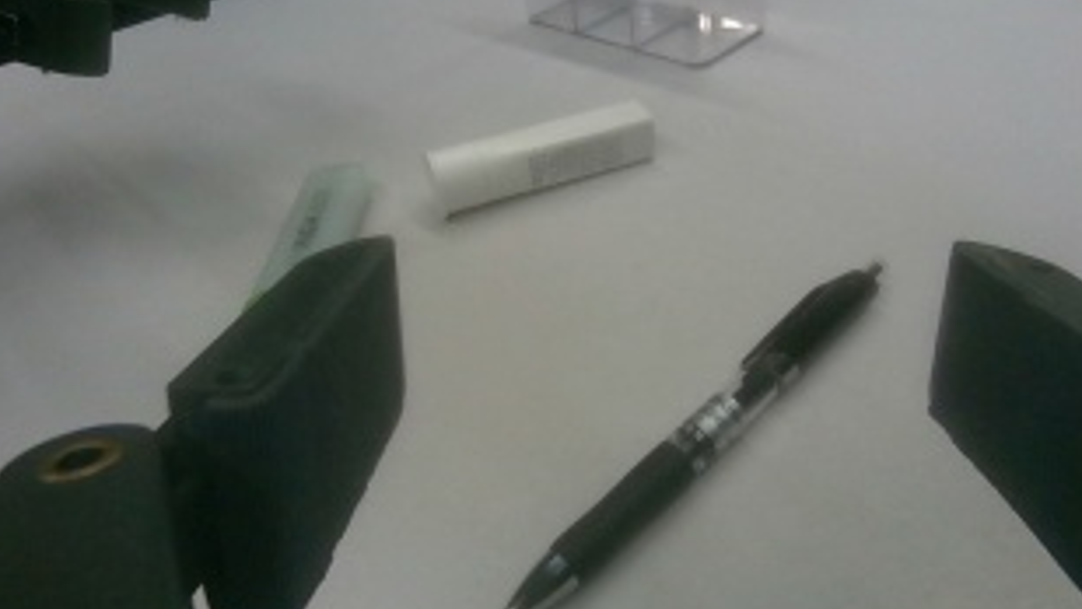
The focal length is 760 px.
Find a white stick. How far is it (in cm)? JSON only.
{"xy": [541, 159], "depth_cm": 28.8}
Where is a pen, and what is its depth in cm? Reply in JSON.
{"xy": [698, 442], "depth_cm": 18.6}
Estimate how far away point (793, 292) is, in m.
0.24
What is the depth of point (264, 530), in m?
0.07
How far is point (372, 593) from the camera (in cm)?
17.3
